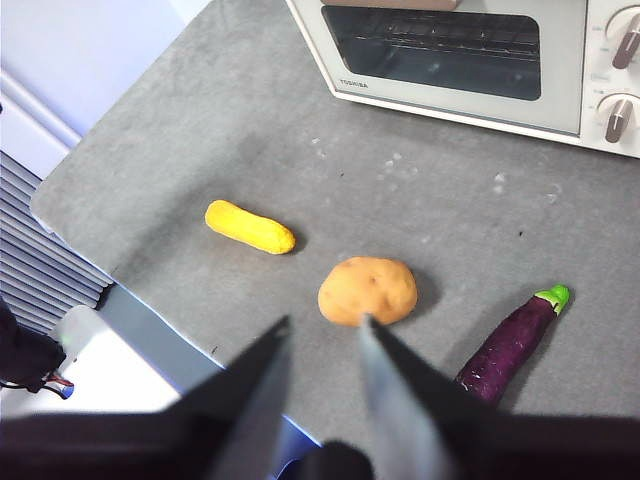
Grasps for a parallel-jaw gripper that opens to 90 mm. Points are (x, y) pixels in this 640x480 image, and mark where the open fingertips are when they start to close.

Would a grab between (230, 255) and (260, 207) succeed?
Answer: Yes

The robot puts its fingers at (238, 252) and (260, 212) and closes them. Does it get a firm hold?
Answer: Yes

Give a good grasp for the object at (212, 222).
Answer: [[243, 253], [264, 214]]

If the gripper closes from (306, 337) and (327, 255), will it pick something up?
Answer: No

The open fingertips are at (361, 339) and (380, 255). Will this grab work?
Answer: Yes

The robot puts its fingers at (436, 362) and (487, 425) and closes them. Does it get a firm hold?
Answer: No

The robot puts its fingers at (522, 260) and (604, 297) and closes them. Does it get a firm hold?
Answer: No

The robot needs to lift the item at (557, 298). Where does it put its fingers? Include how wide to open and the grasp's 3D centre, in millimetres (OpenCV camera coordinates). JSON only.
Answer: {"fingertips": [[490, 322], [551, 357]], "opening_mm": 52, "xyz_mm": [154, 81, 364]}

